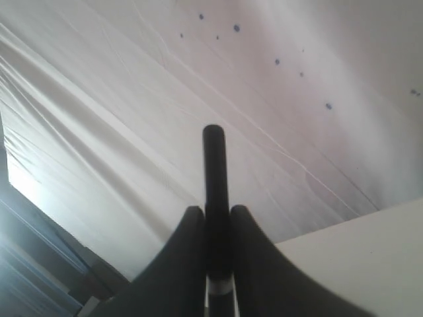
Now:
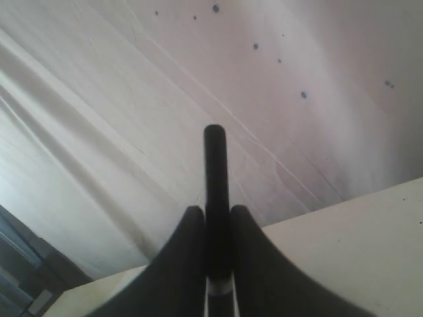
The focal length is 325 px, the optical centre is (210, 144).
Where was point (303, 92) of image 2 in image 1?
[327, 104]
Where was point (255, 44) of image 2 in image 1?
[276, 60]
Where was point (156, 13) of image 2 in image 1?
[181, 36]
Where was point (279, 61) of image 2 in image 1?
[302, 74]
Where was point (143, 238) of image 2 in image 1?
hidden
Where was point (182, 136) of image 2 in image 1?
hidden
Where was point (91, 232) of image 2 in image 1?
[132, 242]
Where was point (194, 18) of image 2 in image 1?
[217, 38]
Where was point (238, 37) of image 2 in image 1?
[260, 54]
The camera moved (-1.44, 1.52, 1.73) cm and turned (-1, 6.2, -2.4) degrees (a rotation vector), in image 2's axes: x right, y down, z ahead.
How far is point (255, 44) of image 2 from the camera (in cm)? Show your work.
Match in image 1: (276, 60)
Lens distortion: small
With the camera's turn undone = (276, 60) rotated by (1, -6.2, 2.4) degrees = (244, 57)
Parallax in y = 57 - 44 = 13 px
Pixels from centre = 57 - 144 = -87 px
Depth = (focal length * move down - pixels from centre * move ahead) / parallax = (325 * 1.52 - (-87) * 1.73) / 13 = (494 - (-150.51)) / 13 = 644.51 / 13 = 49.6 cm
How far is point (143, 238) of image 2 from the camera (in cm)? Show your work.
Match in image 1: hidden, so can't triangulate
Depth ~ 121.8 cm
